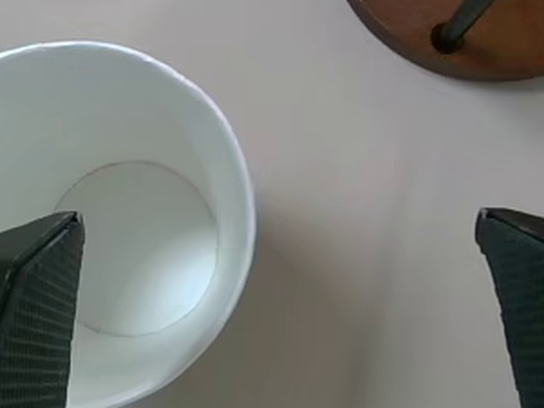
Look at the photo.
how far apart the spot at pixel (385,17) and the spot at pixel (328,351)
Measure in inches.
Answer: 4.1 inches
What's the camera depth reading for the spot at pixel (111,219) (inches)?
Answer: 8.8 inches
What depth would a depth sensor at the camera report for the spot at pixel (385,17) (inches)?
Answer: 8.8 inches
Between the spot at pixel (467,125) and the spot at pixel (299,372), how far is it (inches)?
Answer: 3.7 inches
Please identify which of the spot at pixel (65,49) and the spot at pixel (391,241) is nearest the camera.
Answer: the spot at pixel (65,49)
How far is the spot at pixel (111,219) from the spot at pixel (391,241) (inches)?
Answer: 3.5 inches
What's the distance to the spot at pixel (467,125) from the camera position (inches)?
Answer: 9.1 inches
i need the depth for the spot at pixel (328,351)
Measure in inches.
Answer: 8.8 inches
